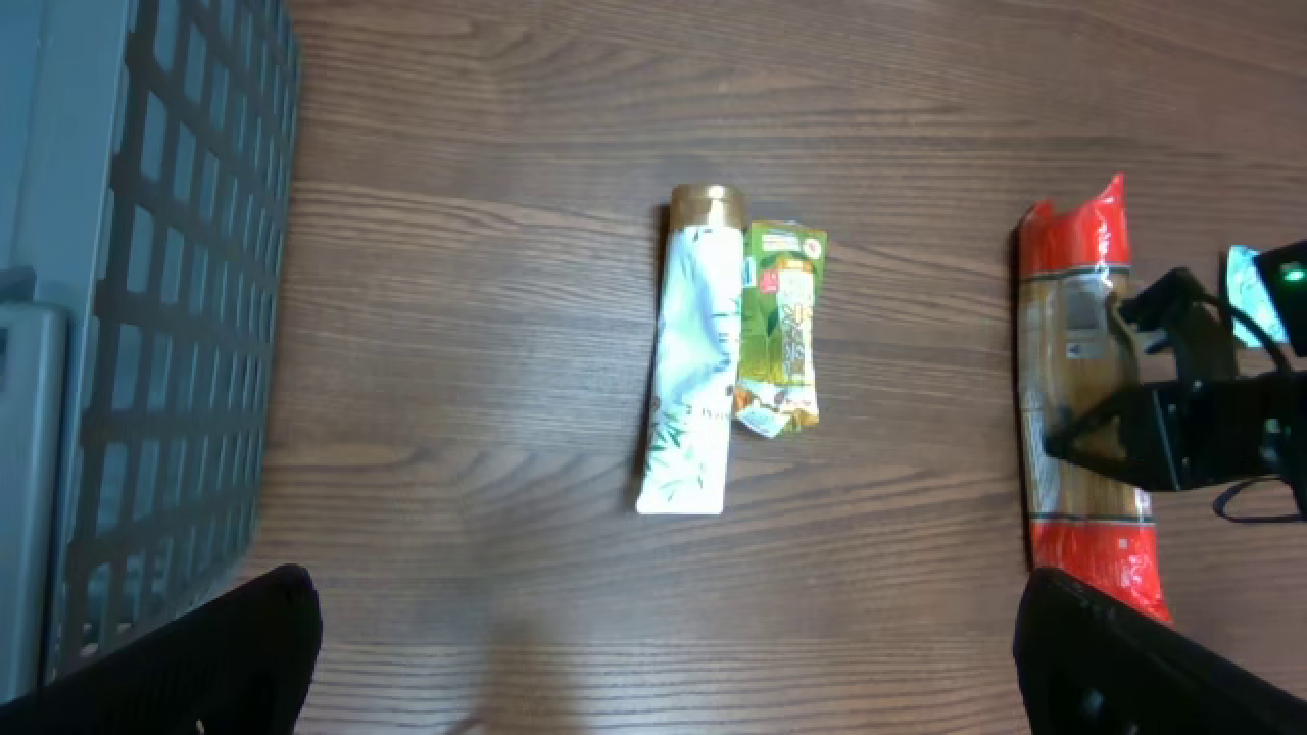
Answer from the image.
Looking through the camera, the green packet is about 432mm away.
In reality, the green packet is 44mm wide.
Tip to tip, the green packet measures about 139mm.
